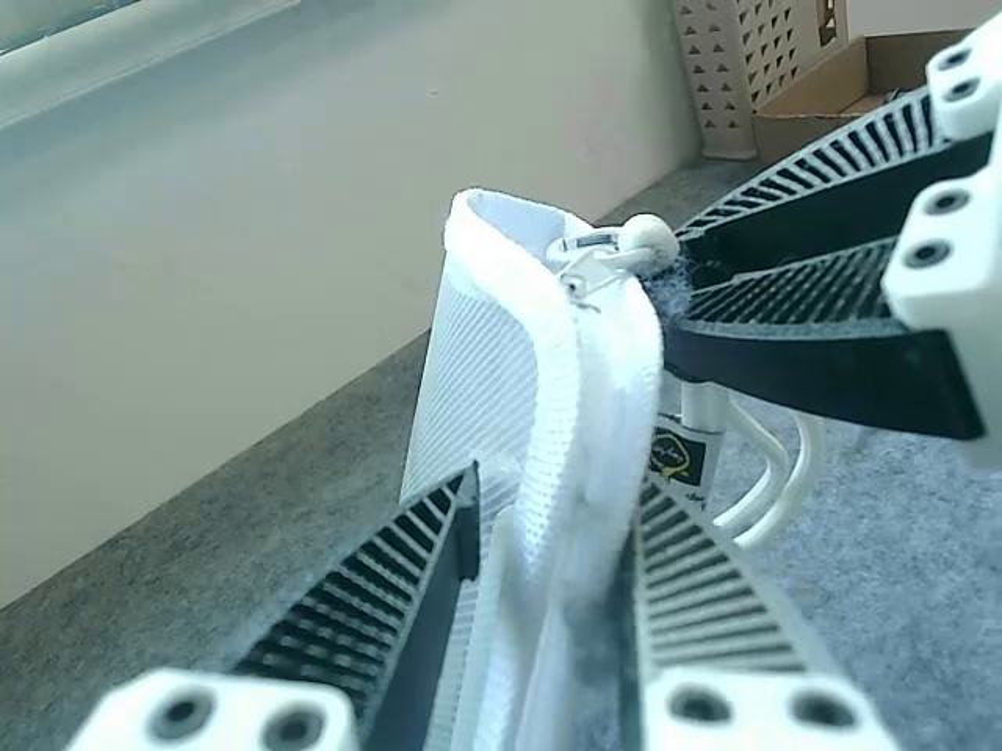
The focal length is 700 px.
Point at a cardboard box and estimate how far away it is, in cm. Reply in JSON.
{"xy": [871, 69], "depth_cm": 61.3}
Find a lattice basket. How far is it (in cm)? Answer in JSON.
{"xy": [746, 47], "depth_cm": 54.9}
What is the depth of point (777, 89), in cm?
58.0
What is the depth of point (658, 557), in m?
0.101
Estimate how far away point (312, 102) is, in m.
0.461
